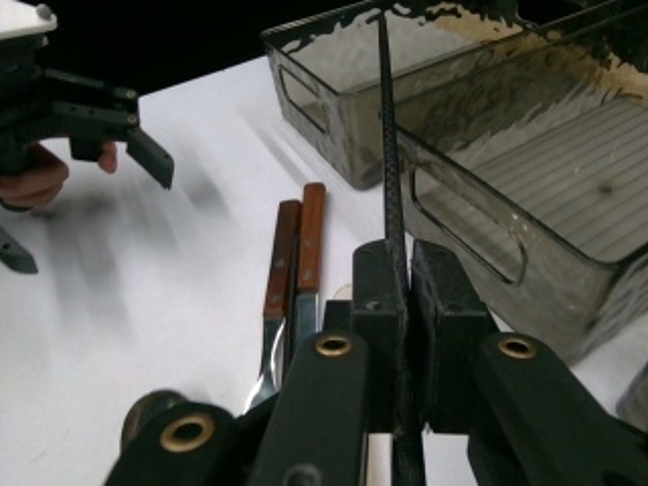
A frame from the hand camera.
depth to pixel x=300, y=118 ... 14.4 inches.
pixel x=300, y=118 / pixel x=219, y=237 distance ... 4.9 inches.
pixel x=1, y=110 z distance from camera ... 10.7 inches.
